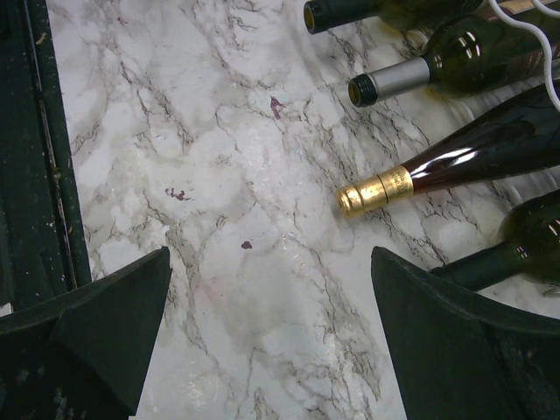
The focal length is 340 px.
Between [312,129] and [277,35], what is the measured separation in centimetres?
12.3

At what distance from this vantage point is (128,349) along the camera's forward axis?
109 millimetres

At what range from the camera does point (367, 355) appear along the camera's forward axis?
11.47 inches

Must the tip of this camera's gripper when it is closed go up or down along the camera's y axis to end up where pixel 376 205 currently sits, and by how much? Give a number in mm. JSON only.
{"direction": "up", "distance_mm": 26}

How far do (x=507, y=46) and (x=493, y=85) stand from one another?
1.29 inches

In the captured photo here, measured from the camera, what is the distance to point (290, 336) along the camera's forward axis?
0.294 meters

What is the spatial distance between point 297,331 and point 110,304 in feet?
0.721

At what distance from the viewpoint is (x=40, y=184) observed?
1.072ft

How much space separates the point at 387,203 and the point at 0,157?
0.372 m

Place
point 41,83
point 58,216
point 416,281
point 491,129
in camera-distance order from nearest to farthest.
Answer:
point 416,281 < point 491,129 < point 58,216 < point 41,83

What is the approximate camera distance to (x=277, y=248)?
1.031 feet

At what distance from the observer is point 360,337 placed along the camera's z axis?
29.5 cm

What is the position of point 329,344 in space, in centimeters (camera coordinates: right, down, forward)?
(4.0, 11.3, 29.3)

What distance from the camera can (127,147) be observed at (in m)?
0.338

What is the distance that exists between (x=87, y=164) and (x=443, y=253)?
0.350 meters

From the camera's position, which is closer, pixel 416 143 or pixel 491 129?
pixel 491 129

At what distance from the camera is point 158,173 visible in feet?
1.087

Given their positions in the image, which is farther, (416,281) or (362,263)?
(362,263)

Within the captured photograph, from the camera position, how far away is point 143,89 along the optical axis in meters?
0.356

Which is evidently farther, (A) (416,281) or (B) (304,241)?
(B) (304,241)

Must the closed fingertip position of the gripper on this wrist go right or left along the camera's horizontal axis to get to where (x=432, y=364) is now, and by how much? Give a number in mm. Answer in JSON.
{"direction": "right", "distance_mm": 45}

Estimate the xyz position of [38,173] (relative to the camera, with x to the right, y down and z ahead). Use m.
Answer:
(-0.238, -0.038, 0.329)

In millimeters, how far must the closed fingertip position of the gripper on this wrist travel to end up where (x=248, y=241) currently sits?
169

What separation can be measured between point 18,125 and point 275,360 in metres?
0.340

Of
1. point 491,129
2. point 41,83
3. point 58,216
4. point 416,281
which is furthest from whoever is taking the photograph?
point 41,83

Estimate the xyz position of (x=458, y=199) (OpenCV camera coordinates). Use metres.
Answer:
(0.171, -0.012, 0.333)

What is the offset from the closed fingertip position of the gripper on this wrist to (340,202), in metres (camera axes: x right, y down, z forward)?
(0.057, -0.028, 0.151)
